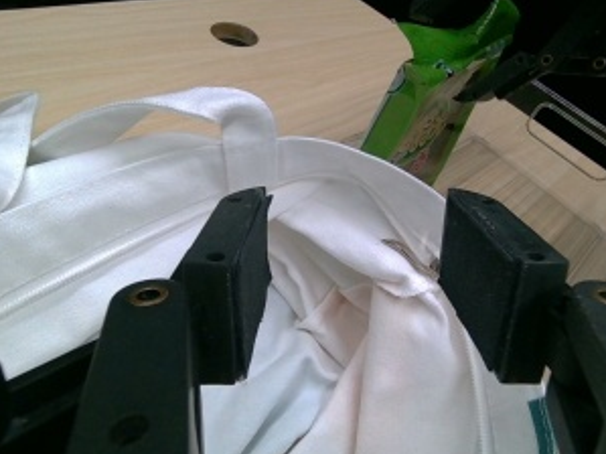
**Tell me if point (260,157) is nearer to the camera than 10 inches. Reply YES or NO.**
YES

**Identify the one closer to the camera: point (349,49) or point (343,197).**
point (343,197)

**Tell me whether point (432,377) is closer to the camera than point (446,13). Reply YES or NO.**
YES

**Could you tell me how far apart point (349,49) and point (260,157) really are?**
approx. 14.2 inches

